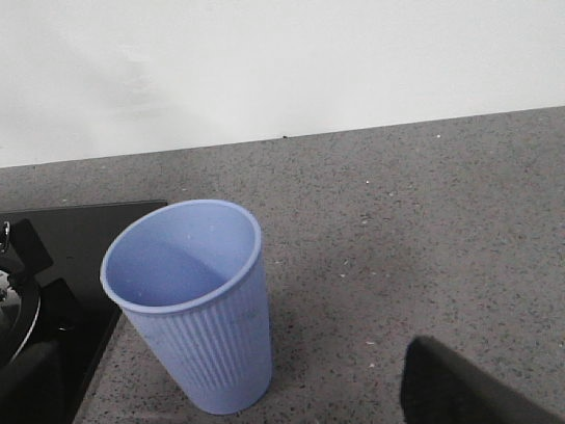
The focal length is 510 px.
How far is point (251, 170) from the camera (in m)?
0.489
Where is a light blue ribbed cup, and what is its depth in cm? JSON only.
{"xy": [183, 272], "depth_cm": 29.9}
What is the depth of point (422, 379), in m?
0.105
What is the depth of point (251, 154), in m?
0.512
